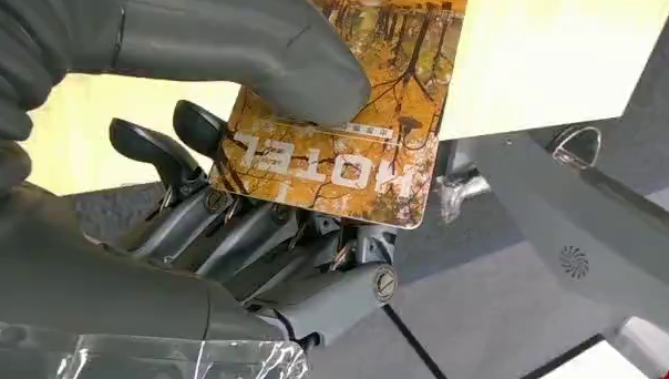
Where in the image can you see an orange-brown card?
(403, 81)

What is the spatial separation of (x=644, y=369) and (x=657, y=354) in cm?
15.7

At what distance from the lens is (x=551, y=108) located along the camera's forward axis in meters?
0.41

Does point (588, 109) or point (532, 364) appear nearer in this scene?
point (588, 109)

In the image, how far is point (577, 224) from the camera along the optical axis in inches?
47.90

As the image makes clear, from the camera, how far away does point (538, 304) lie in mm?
2580

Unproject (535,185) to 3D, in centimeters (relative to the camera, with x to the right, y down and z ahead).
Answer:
(58.0, -1.1, 134.9)

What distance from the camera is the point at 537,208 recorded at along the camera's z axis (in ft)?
4.32

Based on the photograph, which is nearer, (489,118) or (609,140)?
(489,118)

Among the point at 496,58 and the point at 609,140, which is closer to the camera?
the point at 496,58

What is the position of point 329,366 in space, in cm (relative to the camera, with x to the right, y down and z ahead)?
(-1.9, 73.9, 201.4)

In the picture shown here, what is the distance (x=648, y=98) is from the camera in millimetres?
1965

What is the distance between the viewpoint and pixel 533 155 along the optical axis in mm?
1463

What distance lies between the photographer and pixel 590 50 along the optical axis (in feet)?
1.31

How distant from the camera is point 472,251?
2.02 m

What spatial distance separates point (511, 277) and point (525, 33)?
7.076ft

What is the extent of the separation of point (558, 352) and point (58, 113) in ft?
11.19

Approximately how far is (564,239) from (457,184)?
481mm
